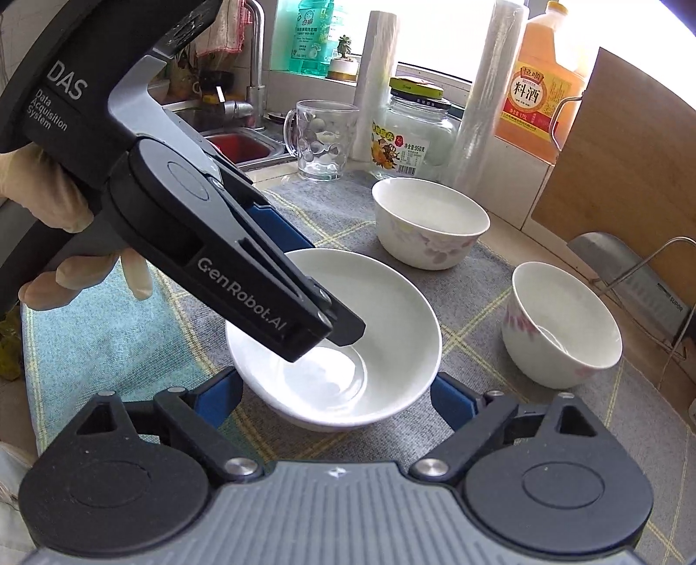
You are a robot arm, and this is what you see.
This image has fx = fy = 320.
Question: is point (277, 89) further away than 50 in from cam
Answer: no

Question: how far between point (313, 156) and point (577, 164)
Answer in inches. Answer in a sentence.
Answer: Measured in 3D, the distance from point (313, 156) to point (577, 164) is 12.4 in.

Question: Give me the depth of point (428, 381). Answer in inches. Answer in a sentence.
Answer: From where the picture was taken, point (428, 381) is about 5.0 in away.

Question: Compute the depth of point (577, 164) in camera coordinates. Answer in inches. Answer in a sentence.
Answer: In camera coordinates, point (577, 164) has a depth of 10.2 in.

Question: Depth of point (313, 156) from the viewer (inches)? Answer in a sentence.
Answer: Point (313, 156) is at a depth of 14.9 in.

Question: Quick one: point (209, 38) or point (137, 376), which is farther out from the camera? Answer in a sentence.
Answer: Of point (137, 376) and point (209, 38), the more distant from the viewpoint is point (209, 38).

